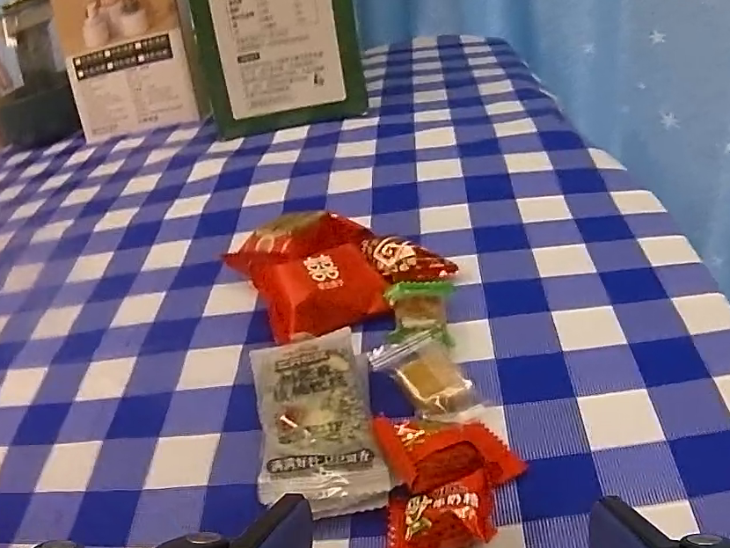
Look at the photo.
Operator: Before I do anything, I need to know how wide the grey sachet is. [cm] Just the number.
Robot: 3.9
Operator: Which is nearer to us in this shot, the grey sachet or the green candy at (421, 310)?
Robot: grey sachet
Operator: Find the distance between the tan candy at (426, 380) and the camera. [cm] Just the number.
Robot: 24.8
